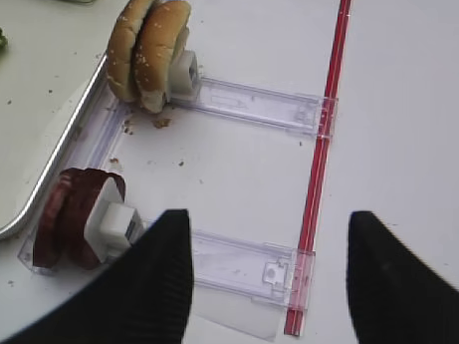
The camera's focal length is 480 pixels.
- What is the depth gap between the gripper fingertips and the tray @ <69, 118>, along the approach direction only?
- 25.6 cm in the pointing direction.
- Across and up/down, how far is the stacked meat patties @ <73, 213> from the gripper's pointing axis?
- Move 11.4 cm to the left and 8.4 cm down.
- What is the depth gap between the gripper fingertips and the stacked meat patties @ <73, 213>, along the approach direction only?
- 14.5 cm in the pointing direction.
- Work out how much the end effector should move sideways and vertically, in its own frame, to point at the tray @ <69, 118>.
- To line the gripper up with the tray @ <69, 118> in its own frame, it should move 15.6 cm to the left and 7.0 cm down.
